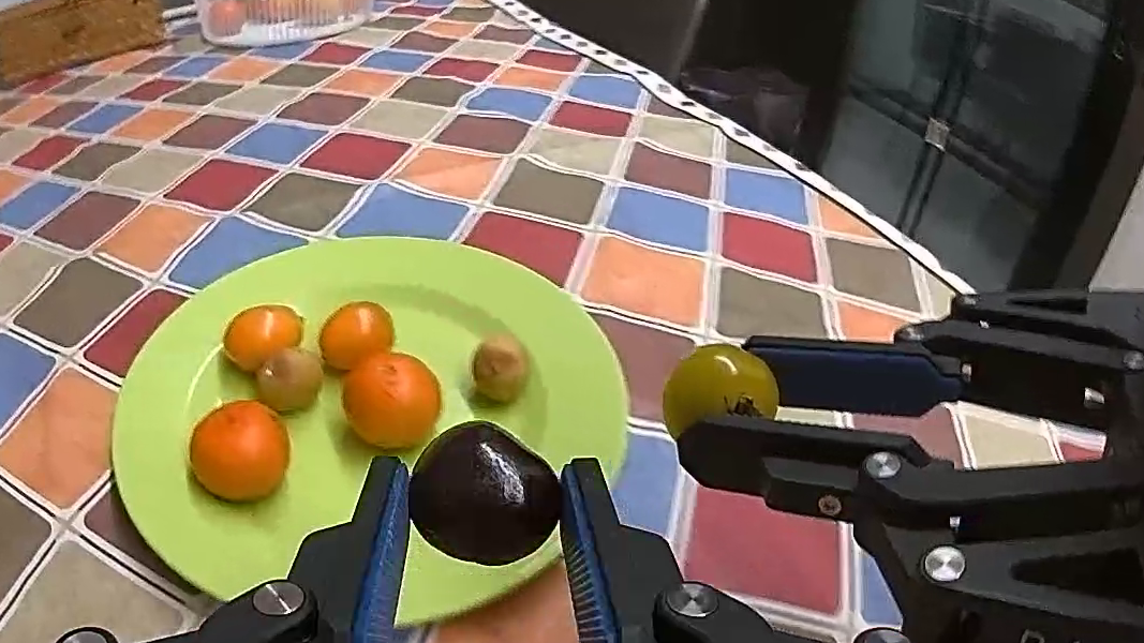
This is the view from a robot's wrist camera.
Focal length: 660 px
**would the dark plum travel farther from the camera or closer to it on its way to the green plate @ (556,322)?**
Farther

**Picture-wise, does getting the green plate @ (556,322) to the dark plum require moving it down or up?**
Down

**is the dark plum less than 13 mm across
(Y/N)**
N

